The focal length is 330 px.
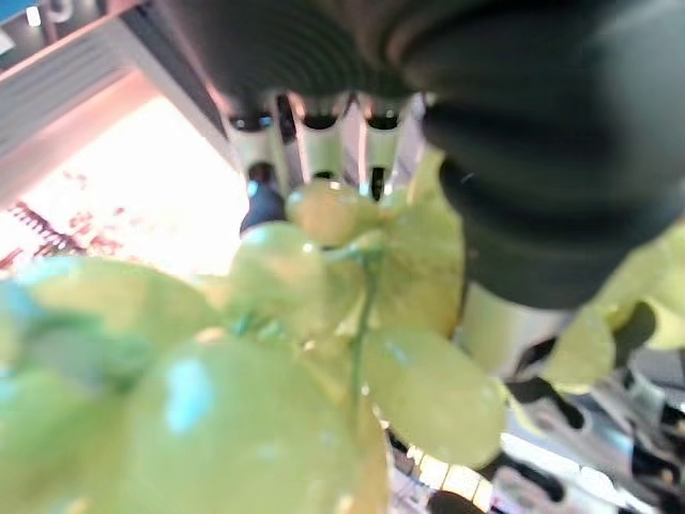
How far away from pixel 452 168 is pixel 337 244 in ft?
0.161

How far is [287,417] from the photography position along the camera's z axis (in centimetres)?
6.3

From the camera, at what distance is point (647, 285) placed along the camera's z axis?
3.83 inches

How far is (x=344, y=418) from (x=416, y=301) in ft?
0.114

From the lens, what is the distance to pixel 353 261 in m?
0.094

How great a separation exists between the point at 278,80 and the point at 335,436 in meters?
0.083

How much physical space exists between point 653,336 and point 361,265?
0.405ft

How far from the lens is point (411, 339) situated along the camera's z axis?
81mm

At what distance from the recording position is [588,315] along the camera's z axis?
92 mm

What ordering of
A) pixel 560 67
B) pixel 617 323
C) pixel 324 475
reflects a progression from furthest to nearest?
pixel 617 323, pixel 324 475, pixel 560 67

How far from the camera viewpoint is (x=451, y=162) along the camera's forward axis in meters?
0.063

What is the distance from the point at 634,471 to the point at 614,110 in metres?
0.211

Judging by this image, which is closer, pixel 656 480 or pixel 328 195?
pixel 328 195

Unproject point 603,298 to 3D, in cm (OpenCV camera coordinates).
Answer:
(6.9, 0.5, 9.0)

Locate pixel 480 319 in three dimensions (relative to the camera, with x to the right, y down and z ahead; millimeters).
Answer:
(29, 9, 74)

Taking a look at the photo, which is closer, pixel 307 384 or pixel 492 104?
pixel 492 104

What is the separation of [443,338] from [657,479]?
0.184m

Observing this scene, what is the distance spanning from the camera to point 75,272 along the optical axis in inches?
2.28

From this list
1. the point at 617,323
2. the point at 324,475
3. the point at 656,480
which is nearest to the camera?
the point at 324,475

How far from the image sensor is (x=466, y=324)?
0.260 feet

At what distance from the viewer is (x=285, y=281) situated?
0.076 meters

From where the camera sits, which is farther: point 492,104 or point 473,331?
point 473,331

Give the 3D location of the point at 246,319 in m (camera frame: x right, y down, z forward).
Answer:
(-0.023, 0.009, 0.074)
